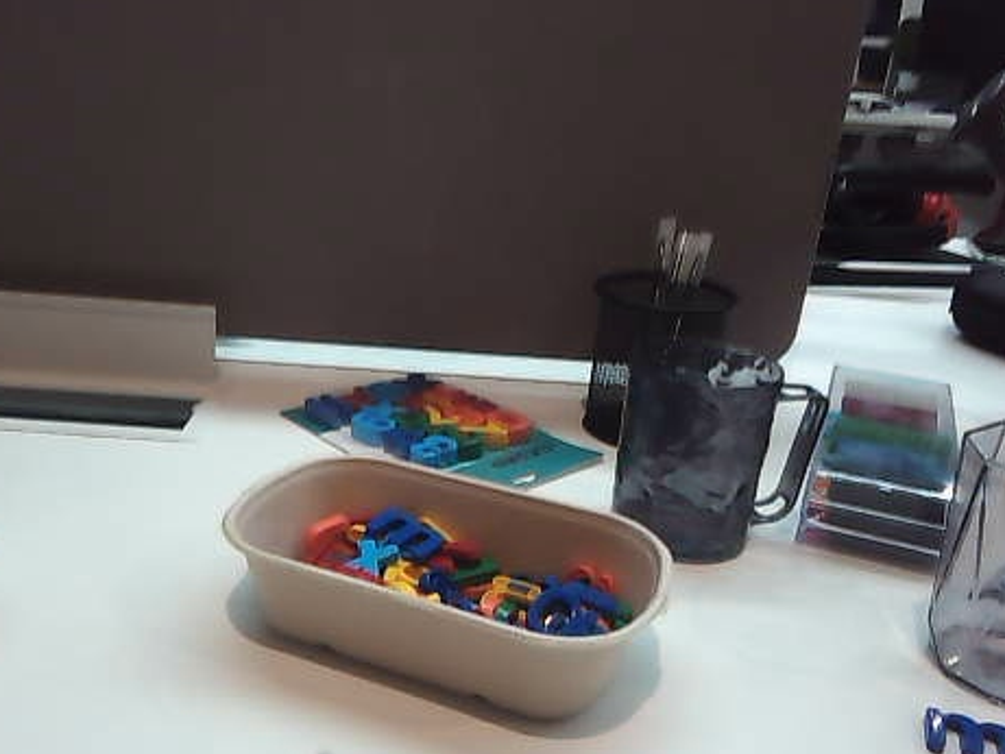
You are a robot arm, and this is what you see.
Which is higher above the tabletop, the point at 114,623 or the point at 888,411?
The point at 888,411 is higher.
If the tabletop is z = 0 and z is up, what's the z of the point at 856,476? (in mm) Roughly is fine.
It's 39 millimetres up.
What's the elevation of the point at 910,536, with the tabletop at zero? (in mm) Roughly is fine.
It's 15 millimetres up.
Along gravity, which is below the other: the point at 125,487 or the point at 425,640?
It's the point at 125,487.
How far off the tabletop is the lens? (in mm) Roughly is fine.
It's 254 millimetres up.
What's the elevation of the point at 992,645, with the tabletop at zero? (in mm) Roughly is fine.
It's 24 millimetres up.
